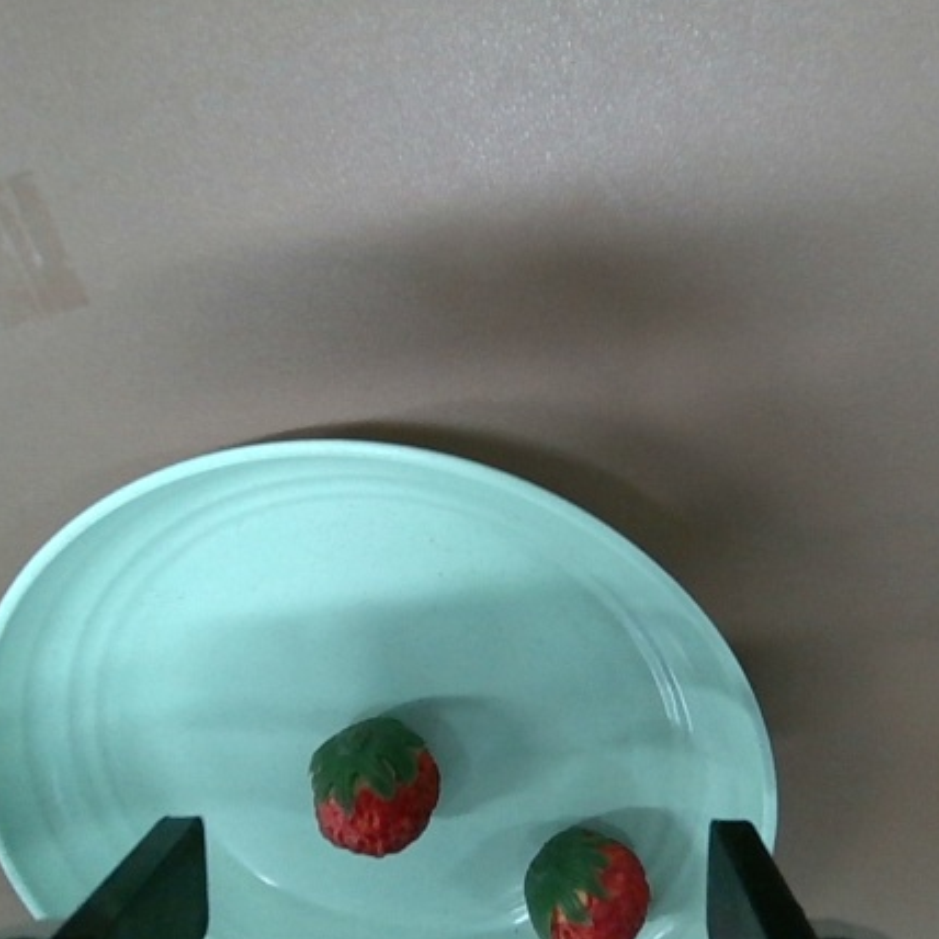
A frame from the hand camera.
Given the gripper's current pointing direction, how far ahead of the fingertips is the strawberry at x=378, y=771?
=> 37 mm from the fingertips.
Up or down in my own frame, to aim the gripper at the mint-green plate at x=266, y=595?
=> Go up.
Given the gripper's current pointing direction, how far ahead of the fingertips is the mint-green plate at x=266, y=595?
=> 51 mm from the fingertips.
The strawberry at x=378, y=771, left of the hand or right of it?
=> The strawberry at x=378, y=771? left.
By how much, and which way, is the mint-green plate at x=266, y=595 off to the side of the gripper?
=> It comes to 51 mm left.
